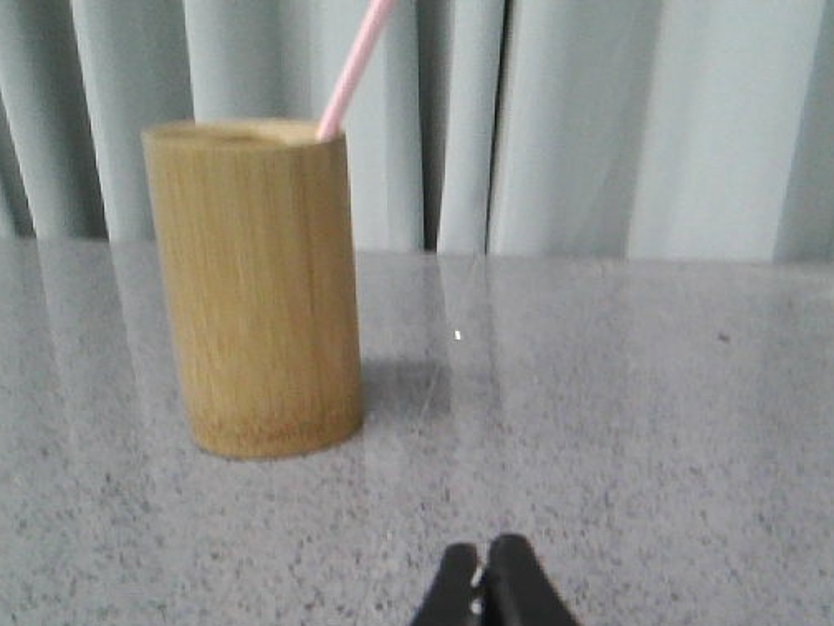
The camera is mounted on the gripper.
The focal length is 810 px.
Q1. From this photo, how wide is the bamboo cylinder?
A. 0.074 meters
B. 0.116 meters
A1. A.

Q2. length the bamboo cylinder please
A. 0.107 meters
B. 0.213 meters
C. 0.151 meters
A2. C.

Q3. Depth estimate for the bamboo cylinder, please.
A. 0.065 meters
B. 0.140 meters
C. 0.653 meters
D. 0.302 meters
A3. D.

